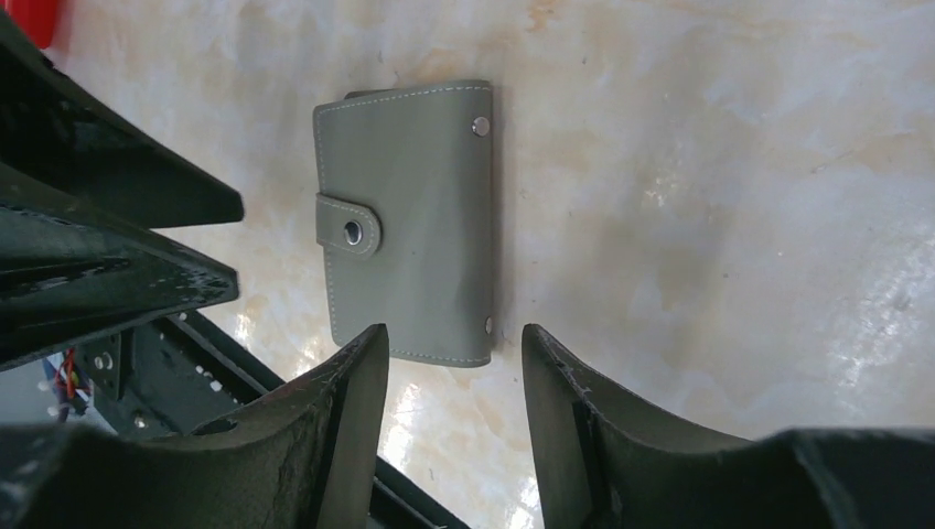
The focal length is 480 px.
### How far apart are the jaw tips and the grey card holder at pixel (404, 230)?
A) 0.031 m
B) 0.052 m
B

